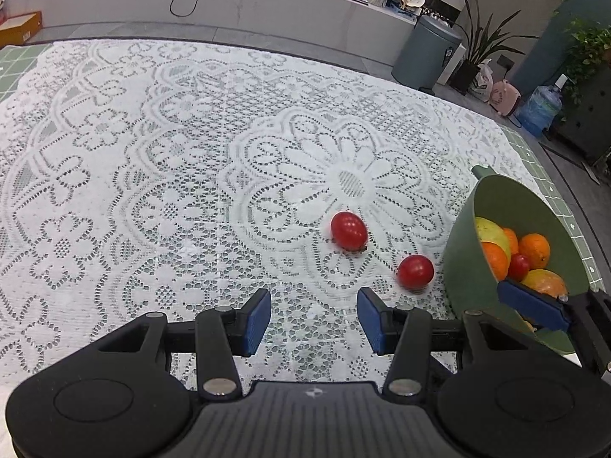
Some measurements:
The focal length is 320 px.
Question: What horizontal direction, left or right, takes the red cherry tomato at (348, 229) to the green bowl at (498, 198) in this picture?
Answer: right

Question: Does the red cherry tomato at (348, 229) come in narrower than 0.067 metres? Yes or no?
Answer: yes

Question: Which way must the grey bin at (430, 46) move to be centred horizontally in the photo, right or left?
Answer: left

